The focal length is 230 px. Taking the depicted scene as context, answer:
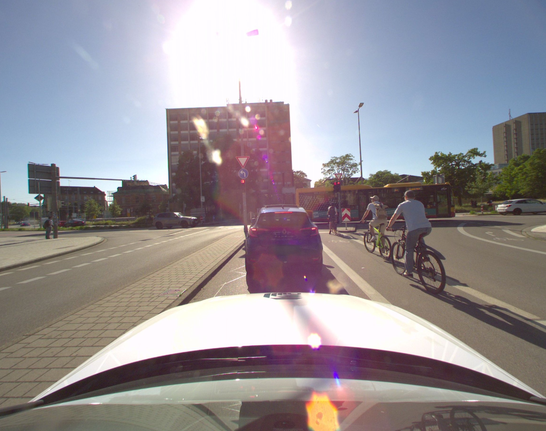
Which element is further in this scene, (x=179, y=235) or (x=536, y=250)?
(x=179, y=235)

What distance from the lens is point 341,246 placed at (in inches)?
336

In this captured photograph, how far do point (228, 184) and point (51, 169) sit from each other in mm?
37716

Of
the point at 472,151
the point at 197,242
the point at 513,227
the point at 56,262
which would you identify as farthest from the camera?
the point at 472,151

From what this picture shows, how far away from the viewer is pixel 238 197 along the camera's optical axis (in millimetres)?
51757

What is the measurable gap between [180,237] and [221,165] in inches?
1525

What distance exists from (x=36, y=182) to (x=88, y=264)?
1832 centimetres

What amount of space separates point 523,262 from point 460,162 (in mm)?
51880

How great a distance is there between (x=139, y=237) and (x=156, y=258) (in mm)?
10200

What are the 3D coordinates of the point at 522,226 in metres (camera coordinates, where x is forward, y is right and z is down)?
(11.89, 13.28, 0.58)

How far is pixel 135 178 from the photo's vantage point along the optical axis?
2748 cm

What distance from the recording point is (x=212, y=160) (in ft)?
169

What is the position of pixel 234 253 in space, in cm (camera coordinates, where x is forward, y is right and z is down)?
(750, -125, 119)

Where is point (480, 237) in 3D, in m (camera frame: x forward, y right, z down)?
(9.86, 9.06, 0.93)

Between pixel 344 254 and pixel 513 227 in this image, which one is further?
pixel 513 227

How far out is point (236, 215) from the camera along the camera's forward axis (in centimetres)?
5469

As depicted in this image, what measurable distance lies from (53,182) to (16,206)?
56677 mm

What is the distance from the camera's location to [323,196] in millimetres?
21572

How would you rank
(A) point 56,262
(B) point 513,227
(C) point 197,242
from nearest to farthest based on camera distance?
(A) point 56,262
(C) point 197,242
(B) point 513,227

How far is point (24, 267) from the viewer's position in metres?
7.82

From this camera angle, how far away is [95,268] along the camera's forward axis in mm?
6868

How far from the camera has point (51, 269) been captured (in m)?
6.98

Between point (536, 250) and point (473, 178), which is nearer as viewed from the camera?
point (536, 250)
